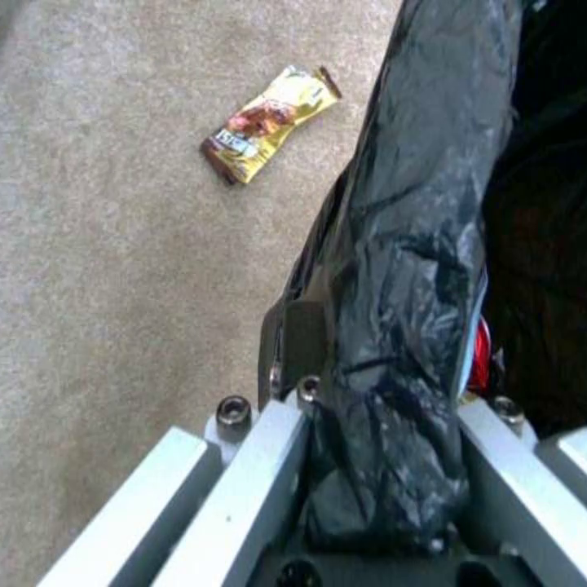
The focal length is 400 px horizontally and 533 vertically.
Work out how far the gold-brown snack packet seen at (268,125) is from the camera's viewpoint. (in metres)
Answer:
0.536 metres.
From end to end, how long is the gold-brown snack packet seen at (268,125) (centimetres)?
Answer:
19.8 centimetres.
